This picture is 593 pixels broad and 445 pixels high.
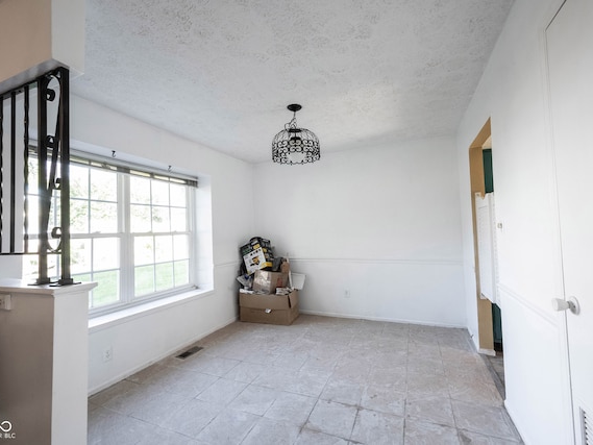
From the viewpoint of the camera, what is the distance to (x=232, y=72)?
6.33 ft

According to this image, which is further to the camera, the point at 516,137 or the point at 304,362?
the point at 304,362

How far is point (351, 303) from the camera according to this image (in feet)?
12.6

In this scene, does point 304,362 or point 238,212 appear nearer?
point 304,362

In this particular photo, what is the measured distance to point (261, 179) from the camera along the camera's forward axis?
14.6 ft

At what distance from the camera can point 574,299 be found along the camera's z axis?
92 centimetres

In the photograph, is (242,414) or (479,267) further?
(479,267)

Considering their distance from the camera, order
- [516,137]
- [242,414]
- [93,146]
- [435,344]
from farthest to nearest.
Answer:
[435,344], [93,146], [242,414], [516,137]

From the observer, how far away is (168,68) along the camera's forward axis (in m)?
1.89

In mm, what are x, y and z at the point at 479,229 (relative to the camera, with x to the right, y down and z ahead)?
(1814, 71, 2468)

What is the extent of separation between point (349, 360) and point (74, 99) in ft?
11.0

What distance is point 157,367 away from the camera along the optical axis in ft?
8.68

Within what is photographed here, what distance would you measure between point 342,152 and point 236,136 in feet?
5.21

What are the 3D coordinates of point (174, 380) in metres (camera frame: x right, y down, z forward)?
(-1.07, 1.41, 2.37)

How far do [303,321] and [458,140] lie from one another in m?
3.18

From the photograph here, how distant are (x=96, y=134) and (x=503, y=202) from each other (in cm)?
326

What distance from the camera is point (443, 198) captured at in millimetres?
3339

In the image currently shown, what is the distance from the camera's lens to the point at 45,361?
3.62 ft

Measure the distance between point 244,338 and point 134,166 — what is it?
2.34m

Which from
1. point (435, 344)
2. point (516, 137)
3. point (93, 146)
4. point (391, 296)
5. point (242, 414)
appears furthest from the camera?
point (391, 296)

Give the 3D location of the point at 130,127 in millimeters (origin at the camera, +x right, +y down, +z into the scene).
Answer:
(-1611, -930, 2641)

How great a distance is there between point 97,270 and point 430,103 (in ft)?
11.7

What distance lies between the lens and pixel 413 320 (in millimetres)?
3477
